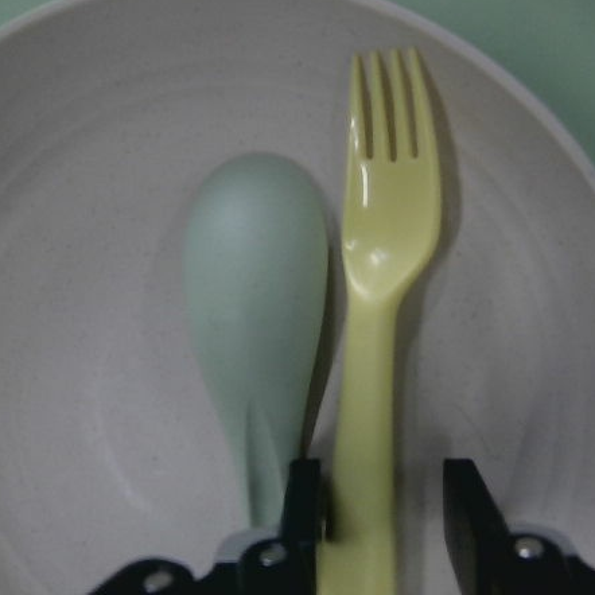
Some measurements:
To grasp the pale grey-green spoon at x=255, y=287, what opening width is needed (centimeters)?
Just about 3.1 centimeters.

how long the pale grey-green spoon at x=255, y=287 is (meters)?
Probably 0.086 meters.

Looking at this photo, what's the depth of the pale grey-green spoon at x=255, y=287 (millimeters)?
Somewhere near 146 millimeters.

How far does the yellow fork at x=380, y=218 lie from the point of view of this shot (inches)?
Roughly 5.8 inches from the viewpoint.

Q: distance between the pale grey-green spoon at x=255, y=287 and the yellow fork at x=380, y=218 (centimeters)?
About 3.4 centimeters.

